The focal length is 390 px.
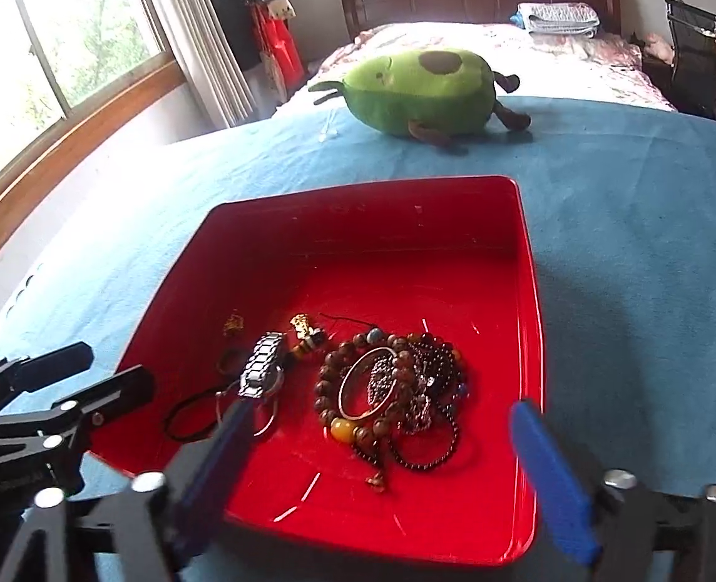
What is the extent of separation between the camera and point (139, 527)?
5.4cm

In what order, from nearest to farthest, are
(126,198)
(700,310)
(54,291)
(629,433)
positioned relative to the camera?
(629,433) → (700,310) → (54,291) → (126,198)

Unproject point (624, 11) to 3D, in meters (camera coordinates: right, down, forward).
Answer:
(1.618, -1.780, 1.482)

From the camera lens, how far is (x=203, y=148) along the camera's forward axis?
25.31 inches

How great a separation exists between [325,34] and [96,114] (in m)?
1.678

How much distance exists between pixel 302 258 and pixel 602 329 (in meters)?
0.243

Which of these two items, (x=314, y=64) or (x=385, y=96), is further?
(x=314, y=64)

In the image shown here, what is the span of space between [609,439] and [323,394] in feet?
0.573

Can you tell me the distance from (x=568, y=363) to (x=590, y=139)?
0.970ft

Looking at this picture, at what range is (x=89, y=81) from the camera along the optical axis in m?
1.207

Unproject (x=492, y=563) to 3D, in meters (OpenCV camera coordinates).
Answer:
(0.044, 0.093, 0.101)

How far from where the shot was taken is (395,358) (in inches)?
8.39

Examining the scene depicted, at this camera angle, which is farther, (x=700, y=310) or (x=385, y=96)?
(x=385, y=96)

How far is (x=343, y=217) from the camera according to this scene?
293 millimetres

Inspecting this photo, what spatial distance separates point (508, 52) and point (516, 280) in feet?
6.052

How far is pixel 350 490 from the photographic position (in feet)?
0.639

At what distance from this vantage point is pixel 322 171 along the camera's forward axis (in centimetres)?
43.0

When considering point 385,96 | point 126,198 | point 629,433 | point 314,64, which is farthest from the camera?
point 314,64

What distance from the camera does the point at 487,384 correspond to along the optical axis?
0.216m

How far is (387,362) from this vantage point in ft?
0.749

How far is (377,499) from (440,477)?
0.036m

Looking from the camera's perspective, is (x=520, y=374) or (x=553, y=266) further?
(x=553, y=266)

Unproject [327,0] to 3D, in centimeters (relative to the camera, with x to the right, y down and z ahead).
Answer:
(-23.8, -194.8, 204.8)
